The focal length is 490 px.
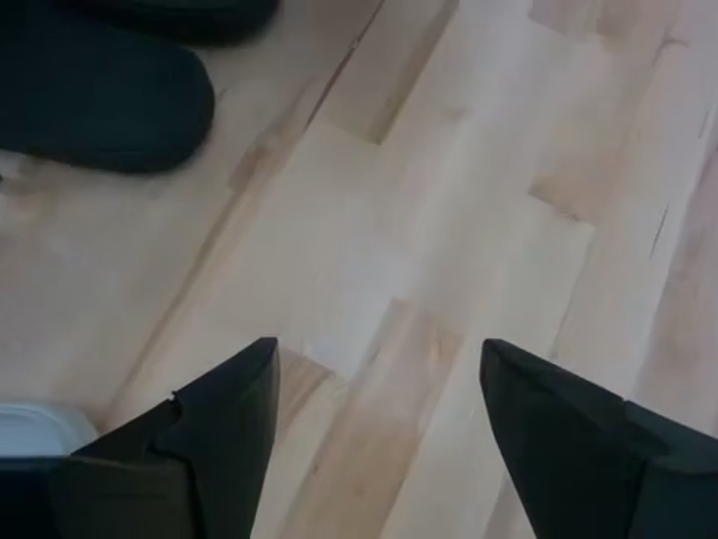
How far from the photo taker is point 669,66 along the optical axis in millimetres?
325

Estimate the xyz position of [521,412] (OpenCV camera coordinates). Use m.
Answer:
(0.029, 0.026, 0.089)

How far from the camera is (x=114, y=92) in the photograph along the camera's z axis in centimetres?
25.1

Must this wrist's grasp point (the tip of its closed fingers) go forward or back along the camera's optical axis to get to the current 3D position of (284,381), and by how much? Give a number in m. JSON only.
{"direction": "forward", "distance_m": 0.130}

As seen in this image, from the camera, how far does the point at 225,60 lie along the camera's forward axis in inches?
11.46

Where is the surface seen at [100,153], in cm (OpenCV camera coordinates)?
(-13.4, -6.0, 24.4)

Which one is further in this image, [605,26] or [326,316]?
[605,26]

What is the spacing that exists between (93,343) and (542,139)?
276 millimetres

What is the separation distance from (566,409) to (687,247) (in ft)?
0.873

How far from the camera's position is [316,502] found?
0.741 ft

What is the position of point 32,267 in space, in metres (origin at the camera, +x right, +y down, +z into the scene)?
(-0.170, -0.001, 0.242)

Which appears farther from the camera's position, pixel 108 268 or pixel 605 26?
pixel 605 26

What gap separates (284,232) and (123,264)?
86 millimetres

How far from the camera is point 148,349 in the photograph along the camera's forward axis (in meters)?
0.237

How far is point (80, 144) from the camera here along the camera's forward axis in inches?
9.58

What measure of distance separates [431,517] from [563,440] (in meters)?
0.179

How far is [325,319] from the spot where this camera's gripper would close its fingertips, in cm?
14.3

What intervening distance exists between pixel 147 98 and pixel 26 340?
139mm

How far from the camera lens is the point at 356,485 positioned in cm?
23.0

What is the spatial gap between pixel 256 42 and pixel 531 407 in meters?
0.284

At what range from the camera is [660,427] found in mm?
68

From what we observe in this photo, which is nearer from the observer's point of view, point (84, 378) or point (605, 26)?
point (84, 378)

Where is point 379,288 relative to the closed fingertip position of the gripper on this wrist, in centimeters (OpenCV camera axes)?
(0.5, -1.0, 15.0)

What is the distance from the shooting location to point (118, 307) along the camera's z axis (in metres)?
0.241

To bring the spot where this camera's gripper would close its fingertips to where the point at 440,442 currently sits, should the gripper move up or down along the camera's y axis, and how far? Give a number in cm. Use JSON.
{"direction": "down", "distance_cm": 6.5}
